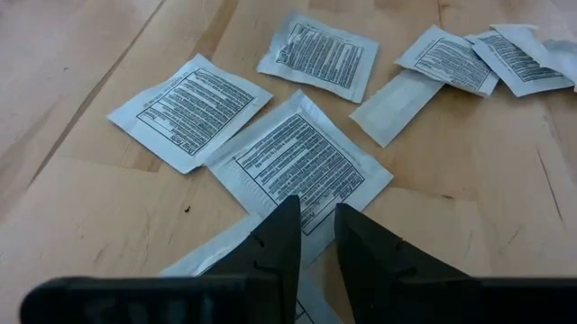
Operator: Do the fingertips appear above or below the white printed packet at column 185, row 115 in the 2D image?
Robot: below
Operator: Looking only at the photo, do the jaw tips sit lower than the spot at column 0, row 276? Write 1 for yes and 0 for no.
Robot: 0
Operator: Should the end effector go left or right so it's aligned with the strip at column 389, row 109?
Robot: right
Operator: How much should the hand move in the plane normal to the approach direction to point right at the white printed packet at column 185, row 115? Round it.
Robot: 6 cm left; 3 cm up
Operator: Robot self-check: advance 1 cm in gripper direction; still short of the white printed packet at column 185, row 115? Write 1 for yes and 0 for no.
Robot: 1
